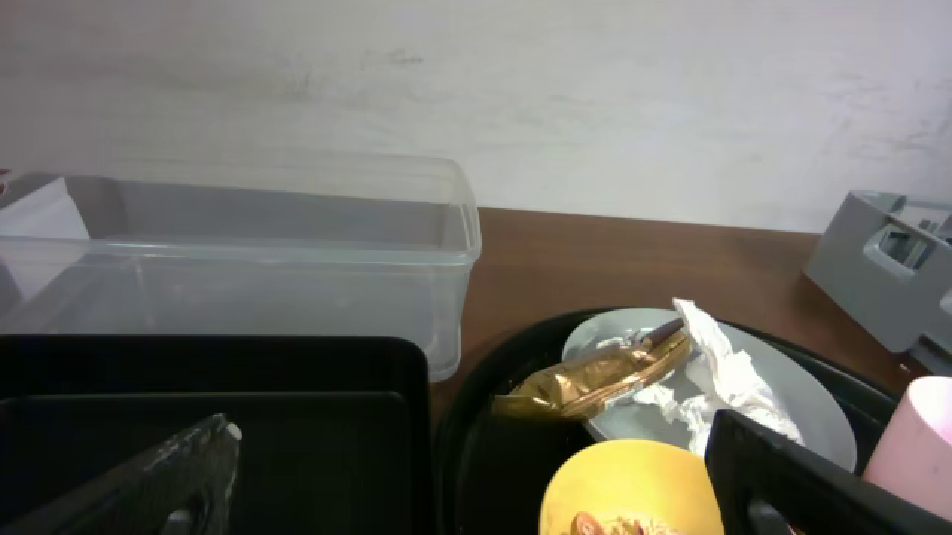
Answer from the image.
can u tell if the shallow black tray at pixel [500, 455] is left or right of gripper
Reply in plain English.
Right for the shallow black tray at pixel [500, 455].

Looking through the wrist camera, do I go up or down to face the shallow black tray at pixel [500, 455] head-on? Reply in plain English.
It has to go down to point at the shallow black tray at pixel [500, 455].

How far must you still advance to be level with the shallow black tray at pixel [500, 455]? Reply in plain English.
Around 147 mm to go.

